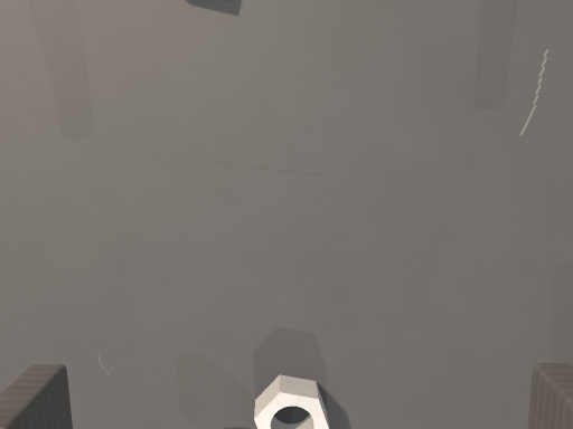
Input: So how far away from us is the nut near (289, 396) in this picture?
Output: 5.7 inches
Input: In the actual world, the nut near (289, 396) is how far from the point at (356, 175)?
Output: 2.6 inches
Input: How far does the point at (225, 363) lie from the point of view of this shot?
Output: 6.1 inches
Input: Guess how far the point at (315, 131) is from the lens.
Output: 5.6 inches
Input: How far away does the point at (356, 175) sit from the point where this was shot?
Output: 5.7 inches
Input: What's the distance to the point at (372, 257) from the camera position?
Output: 5.8 inches
